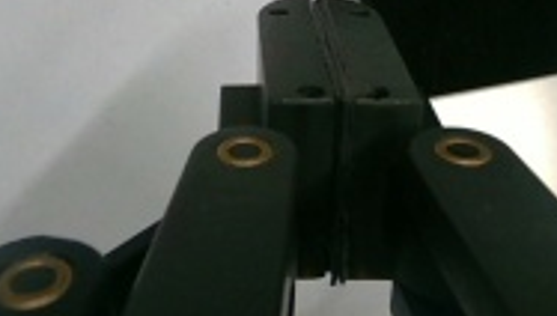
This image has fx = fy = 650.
Relative to the camera, point 394,168 sits at a depth of 8 cm.
Point 338,168 and point 489,1 are 10 cm apart.
In the real scene, point 469,174 and point 394,168 are separated by 1 cm, point to point.
Depth comparison of point 198,84 and point 489,1: the farther is point 489,1.
The range from the camera to point 28,46 is 13 cm.
